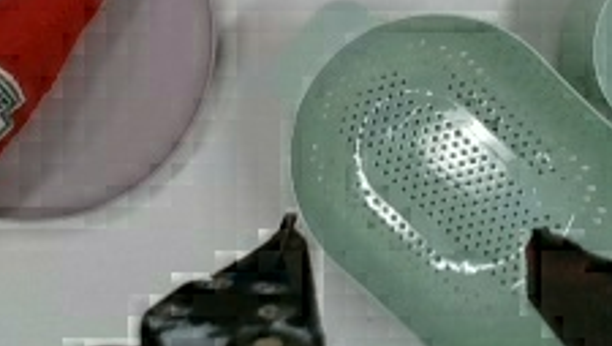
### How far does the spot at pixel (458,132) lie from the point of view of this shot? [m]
0.544 m

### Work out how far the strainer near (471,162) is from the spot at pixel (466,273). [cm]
7.1 cm

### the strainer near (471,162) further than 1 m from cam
No

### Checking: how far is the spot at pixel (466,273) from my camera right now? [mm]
548 mm

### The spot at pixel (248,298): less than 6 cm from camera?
No

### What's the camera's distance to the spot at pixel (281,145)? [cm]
57.0 cm

